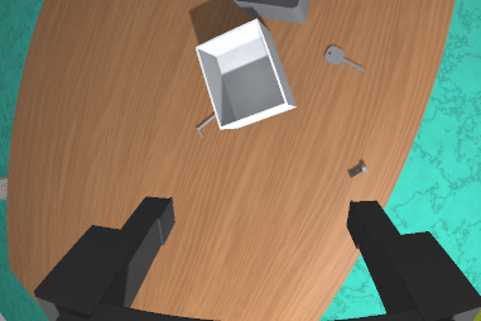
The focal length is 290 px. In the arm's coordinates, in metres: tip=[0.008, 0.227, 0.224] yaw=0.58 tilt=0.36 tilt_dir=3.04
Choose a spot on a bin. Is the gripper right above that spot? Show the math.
Bin: pixel (244, 76)
Going straight down, the gripper lands at: (320, 150)
Offset right in the image: about -0.114 m
Offset up in the image: about 0.105 m
Image right, in the arm's axes = (cos(yaw), sin(yaw)) = (cos(0.58), sin(0.58)) = (0.836, 0.548)
Image up, in the arm's axes = (-sin(yaw), cos(yaw)) = (-0.548, 0.836)
Move = offset right * image right + offset up * image up = -0.114 * (0.836, 0.548) + 0.105 * (-0.548, 0.836) = (-0.153, 0.025) m
Target = tip + move = (0.008, 0.227) + (-0.153, 0.025) = (-0.145, 0.252) m
Distance to move = sqrt((-0.153)^2 + 0.025^2) = 0.155 m
Lined up (within 0.02 m)? 0.155 >= 0.02, so no
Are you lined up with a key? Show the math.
Key: pixel (338, 58)
Going straight down, the gripper lands at: (320, 150)
Offset right in the image: about 0.025 m
Offset up in the image: about 0.127 m
Image right, in the arm's axes = (cos(yaw), sin(yaw)) = (cos(0.58), sin(0.58)) = (0.836, 0.548)
Image up, in the arm's axes = (-sin(yaw), cos(yaw)) = (-0.548, 0.836)
Move = offset right * image right + offset up * image up = 0.025 * (0.836, 0.548) + 0.127 * (-0.548, 0.836) = (-0.049, 0.120) m
Target = tip + move = (0.008, 0.227) + (-0.049, 0.120) = (-0.041, 0.347) m
Distance to move = sqrt((-0.049)^2 + 0.120^2) = 0.130 m
Lined up (within 0.02 m)? 0.130 >= 0.02, so no
